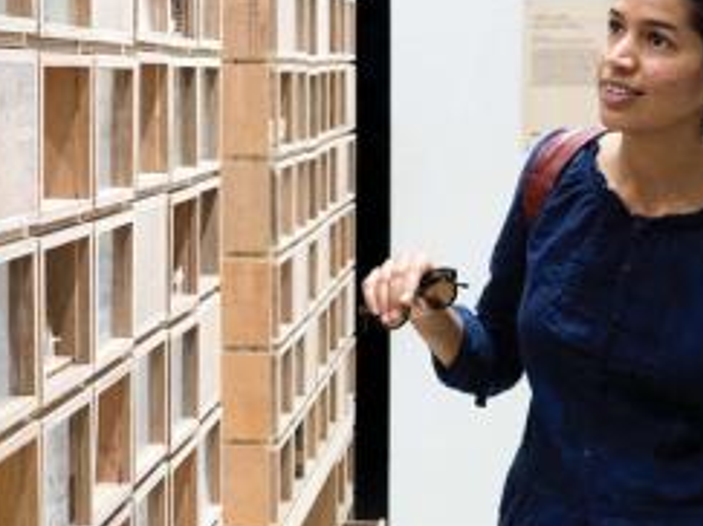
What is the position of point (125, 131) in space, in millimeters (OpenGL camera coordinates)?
(-252, 147, -2078)

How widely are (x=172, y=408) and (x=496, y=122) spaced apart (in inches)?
142

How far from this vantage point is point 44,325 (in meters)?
1.75

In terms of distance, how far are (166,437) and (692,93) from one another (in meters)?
0.77

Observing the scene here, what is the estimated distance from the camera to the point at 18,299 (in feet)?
5.56

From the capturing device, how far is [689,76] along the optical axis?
1.97m

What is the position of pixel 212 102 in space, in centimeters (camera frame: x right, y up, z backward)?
(-20, 23, -268)

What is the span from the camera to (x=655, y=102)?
1963 millimetres

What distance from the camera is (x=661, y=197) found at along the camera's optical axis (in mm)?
2014

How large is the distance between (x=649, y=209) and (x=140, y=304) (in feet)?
1.91

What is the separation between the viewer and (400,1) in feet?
19.0

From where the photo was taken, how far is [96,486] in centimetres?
204

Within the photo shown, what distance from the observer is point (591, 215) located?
2.04 metres

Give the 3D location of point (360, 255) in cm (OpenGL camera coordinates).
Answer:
(2, 2, -577)

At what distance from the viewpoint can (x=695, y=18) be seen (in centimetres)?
197
